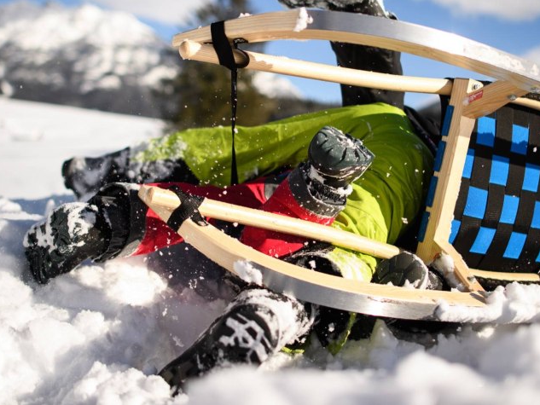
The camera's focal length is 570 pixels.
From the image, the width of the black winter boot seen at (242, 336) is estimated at 91 mm.
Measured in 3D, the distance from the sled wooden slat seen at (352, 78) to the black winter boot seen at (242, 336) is 538 mm.
